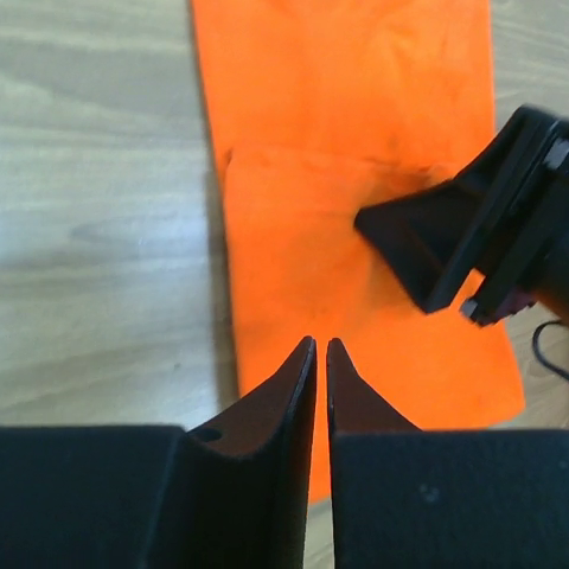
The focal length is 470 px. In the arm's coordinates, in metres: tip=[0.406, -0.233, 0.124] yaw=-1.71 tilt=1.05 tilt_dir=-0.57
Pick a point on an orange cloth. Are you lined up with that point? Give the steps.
Orange cloth: pixel (349, 103)
Where the gripper would land if it went straight down: (206, 334)
Gap right in the picture ≈ 0.078 m
Gap up in the picture ≈ 0.132 m
Picture right, in the arm's axes = (cos(yaw), sin(yaw)) = (cos(-1.71), sin(-1.71)) = (-0.139, -0.990)
Picture up, in the arm's axes = (-sin(yaw), cos(yaw)) = (0.990, -0.139)
Move = gap right × picture right + gap up × picture up = 0.078 × (-0.139, -0.990) + 0.132 × (0.990, -0.139) = (0.120, -0.096) m
New position = tip + move = (0.406, -0.233) + (0.120, -0.096) = (0.526, -0.329) m
Distance to move = √(0.120² + (-0.096)²) = 0.154 m
Lined up (within 0.02 m)? 0.154 ≥ 0.02, so no
